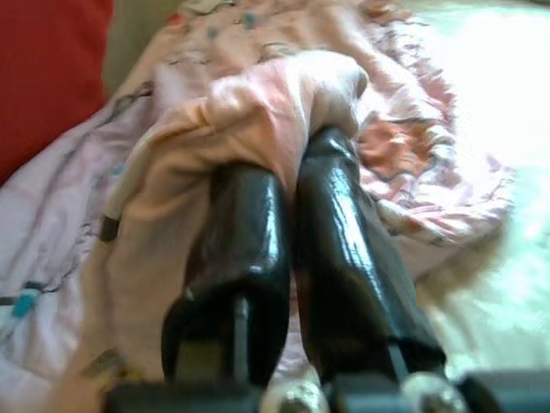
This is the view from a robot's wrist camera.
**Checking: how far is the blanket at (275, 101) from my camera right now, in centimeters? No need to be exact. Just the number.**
7

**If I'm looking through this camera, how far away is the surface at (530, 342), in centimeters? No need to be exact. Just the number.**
40

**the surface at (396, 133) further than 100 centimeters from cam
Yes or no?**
No

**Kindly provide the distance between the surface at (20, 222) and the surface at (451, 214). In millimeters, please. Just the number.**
539

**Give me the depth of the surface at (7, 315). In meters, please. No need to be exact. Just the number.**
0.38

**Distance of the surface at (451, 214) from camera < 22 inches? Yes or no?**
Yes

